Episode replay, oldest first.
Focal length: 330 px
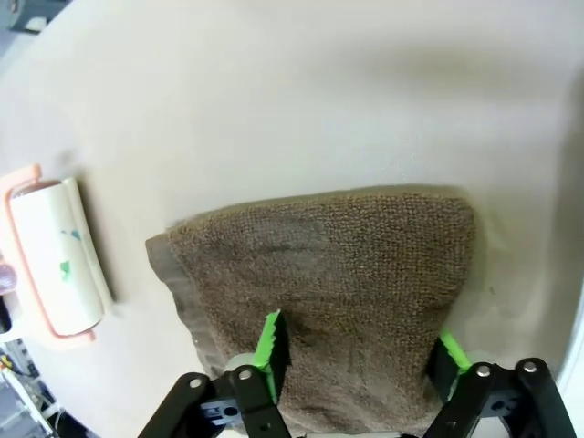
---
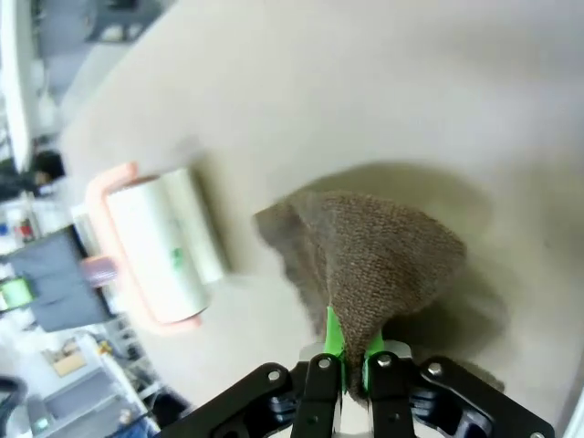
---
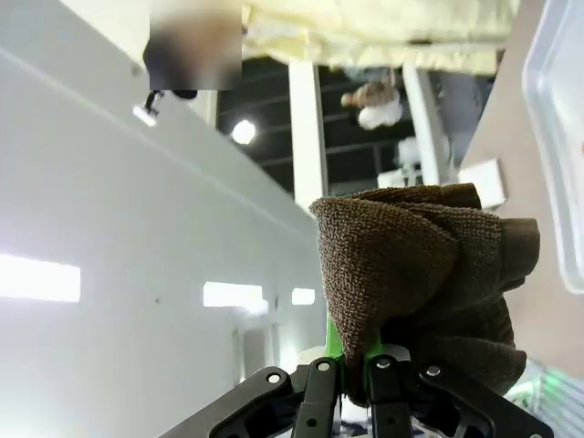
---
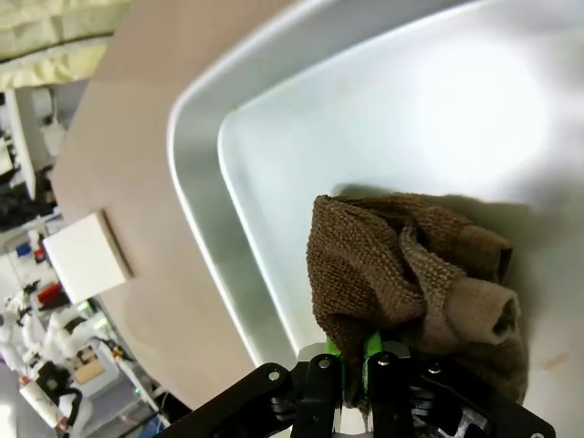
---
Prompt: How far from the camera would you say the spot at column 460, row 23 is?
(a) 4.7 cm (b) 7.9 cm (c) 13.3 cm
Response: b

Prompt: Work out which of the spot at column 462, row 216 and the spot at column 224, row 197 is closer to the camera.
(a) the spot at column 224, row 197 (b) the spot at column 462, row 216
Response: b

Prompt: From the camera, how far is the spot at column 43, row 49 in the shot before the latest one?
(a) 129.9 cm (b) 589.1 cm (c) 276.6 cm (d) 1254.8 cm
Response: a

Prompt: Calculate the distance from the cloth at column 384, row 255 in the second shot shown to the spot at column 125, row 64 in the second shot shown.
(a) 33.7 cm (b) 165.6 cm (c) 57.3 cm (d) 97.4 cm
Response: a

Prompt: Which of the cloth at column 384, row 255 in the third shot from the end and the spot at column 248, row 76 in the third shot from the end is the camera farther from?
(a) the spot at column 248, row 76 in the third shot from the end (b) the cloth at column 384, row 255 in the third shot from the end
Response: a

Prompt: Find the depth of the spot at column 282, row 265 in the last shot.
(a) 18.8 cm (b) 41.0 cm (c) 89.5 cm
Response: a

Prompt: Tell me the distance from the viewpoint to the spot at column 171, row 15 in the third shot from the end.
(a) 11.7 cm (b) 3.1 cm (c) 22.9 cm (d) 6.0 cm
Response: c

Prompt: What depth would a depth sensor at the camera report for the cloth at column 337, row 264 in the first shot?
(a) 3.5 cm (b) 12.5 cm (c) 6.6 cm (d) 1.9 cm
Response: b

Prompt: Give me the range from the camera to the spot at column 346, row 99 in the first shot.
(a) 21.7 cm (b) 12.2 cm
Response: b

